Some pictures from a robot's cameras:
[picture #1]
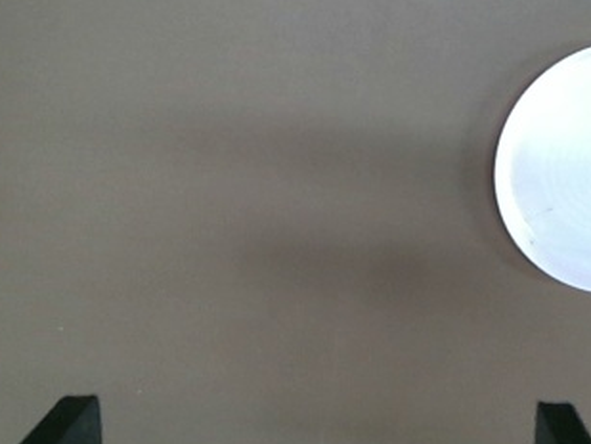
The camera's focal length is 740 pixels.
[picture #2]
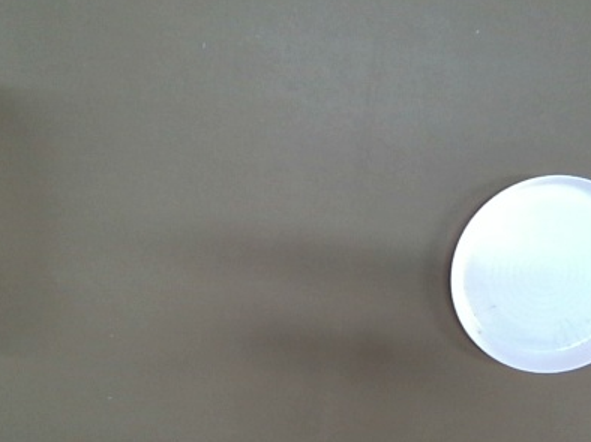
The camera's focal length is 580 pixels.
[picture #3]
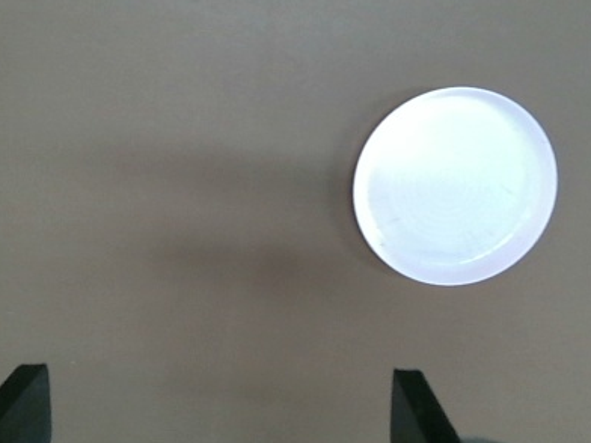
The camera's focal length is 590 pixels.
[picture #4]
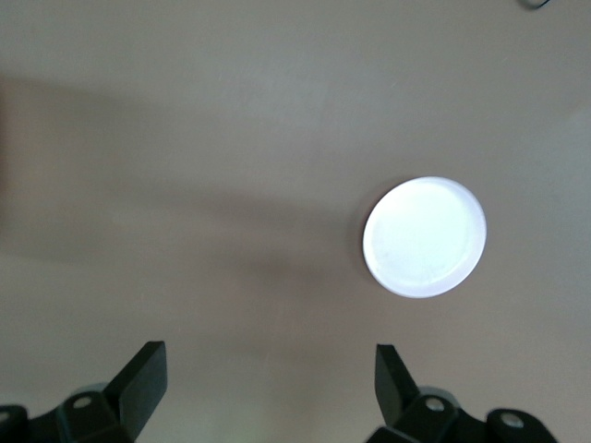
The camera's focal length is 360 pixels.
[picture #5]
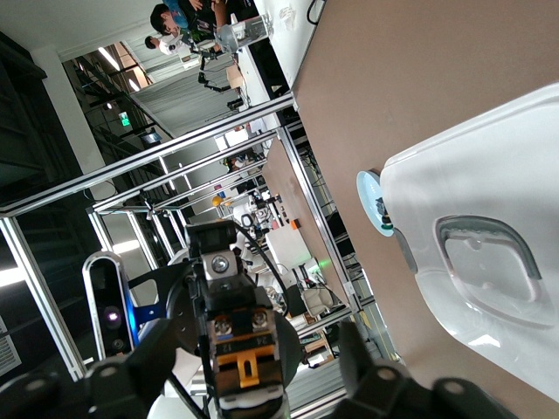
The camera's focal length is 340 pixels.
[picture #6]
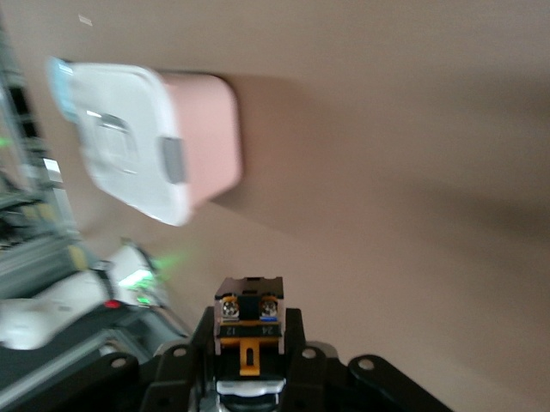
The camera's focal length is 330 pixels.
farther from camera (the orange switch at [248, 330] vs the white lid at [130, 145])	The white lid.
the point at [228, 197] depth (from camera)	67.8 cm.
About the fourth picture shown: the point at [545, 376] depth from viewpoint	61.6 cm.
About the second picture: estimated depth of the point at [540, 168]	51.6 cm.
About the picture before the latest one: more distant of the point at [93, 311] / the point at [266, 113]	The point at [266, 113].
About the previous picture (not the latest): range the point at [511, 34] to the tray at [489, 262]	24.8 cm.
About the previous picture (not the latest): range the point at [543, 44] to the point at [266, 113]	106.5 cm.
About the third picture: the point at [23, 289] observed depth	56.4 cm.
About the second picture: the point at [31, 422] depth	59.9 cm.
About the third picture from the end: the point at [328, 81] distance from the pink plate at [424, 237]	27.1 cm.
